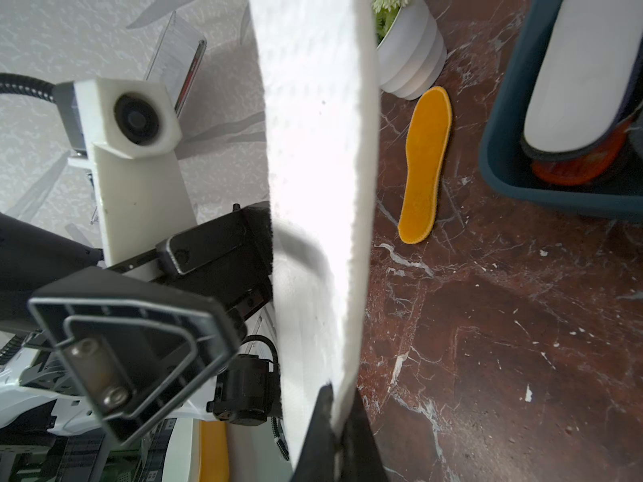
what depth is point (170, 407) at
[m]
0.090 metres

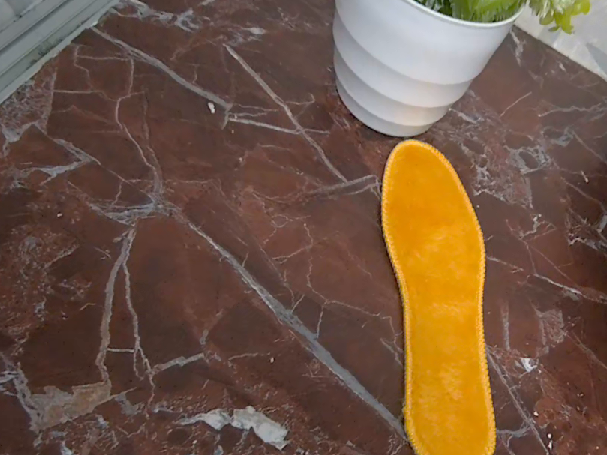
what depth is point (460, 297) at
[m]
0.331 metres

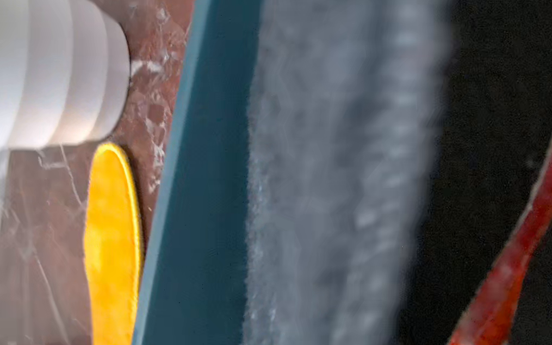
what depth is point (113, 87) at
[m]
0.270 metres

